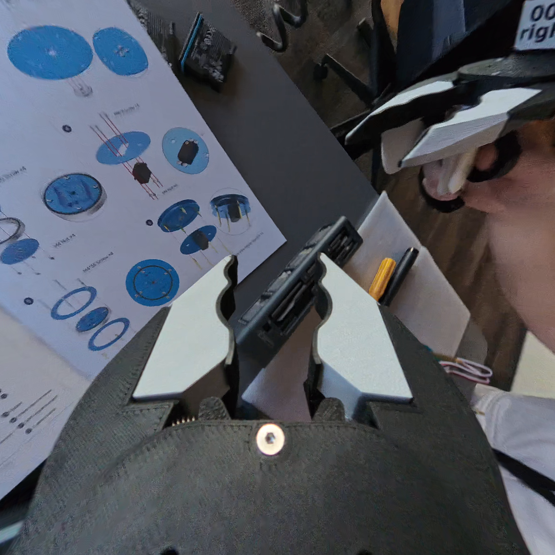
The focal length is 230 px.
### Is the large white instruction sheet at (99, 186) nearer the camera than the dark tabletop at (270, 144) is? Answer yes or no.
yes

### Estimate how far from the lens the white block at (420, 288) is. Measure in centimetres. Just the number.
35.1

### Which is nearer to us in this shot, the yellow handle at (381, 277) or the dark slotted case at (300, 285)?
dark slotted case

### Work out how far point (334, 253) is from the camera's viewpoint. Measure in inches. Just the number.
9.5

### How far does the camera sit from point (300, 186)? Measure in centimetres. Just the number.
26.8

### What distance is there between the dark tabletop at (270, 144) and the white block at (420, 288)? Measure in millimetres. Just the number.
293

